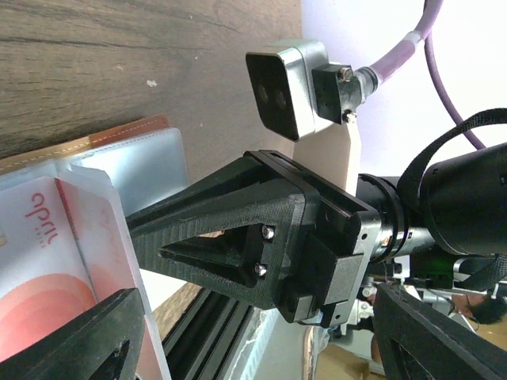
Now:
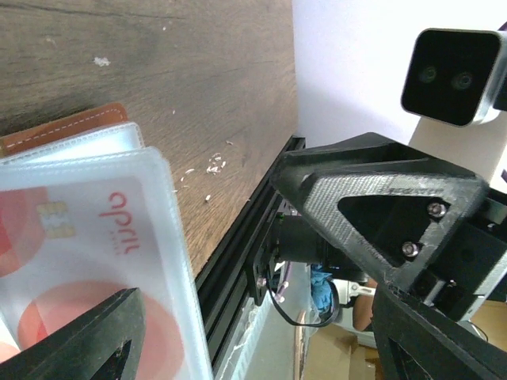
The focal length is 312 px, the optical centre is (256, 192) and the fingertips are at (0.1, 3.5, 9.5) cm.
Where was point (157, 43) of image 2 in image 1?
[190, 69]
